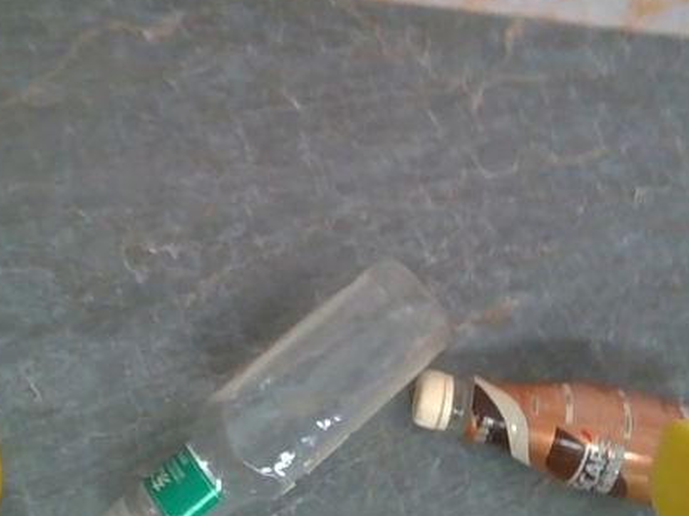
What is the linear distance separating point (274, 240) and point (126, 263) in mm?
93

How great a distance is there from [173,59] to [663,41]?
403 millimetres

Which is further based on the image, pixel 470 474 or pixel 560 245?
pixel 560 245

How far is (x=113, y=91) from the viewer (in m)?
0.435

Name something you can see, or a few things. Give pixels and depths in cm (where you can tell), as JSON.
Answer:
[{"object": "brown coffee bottle", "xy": [567, 434], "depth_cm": 36.8}, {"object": "green neck band", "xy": [185, 490]}]

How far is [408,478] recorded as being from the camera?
39.5 cm

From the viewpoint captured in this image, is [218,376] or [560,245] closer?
[218,376]

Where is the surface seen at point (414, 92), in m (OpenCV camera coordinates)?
(0.052, -0.123, 0.483)

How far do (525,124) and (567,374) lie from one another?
18.4 cm

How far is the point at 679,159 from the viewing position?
20.11 inches

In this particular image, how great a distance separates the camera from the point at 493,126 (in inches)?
19.17

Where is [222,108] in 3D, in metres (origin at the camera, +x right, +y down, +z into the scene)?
(-0.085, -0.104, 0.448)

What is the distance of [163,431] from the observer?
375mm

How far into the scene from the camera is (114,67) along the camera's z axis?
44.1 cm

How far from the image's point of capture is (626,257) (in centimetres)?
47.3

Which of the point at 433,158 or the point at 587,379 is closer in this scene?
the point at 587,379

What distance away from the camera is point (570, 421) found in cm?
37.0

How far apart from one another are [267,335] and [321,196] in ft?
0.329
